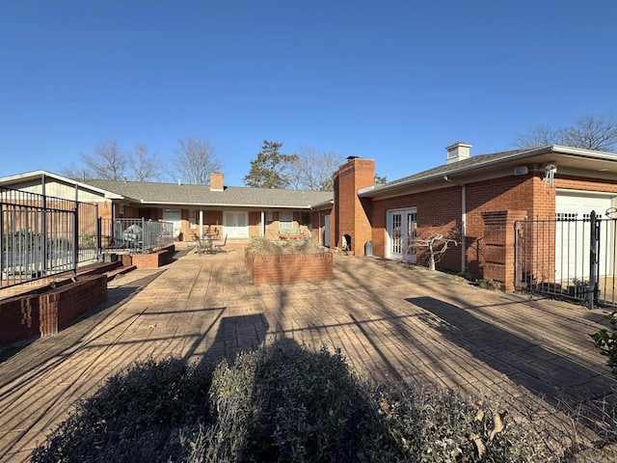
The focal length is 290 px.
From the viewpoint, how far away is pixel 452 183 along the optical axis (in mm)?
9008

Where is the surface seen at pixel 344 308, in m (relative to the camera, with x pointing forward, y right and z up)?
(5.38, 0.68, -1.43)

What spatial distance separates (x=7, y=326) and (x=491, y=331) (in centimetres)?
648

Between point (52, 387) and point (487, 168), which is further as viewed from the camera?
point (487, 168)

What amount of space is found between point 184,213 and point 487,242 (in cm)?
1975

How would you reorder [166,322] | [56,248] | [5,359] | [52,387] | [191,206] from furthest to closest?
[191,206]
[56,248]
[166,322]
[5,359]
[52,387]

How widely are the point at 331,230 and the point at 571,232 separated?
11560 millimetres

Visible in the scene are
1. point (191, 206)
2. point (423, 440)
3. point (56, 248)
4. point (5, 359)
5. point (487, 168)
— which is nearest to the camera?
point (423, 440)

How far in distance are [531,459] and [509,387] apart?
1.53 meters

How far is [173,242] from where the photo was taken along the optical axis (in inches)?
691

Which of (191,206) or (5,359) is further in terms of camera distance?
(191,206)

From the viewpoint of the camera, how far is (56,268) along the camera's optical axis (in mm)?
5457

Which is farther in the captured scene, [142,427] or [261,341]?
[261,341]

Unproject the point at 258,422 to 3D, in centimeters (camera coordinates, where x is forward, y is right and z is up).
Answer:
(168, -29, -112)

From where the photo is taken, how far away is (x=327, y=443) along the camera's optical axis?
1.53m

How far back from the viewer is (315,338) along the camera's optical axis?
3.94 metres

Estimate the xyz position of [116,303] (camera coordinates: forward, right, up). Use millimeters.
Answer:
(5648, -3770, -1408)

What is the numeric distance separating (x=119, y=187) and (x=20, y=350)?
19983 mm

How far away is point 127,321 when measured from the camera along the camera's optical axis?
4.61 meters

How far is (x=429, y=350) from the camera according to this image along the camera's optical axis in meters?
3.54

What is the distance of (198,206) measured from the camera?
2062 cm

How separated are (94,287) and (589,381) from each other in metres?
7.19

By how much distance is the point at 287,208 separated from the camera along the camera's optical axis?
22531mm
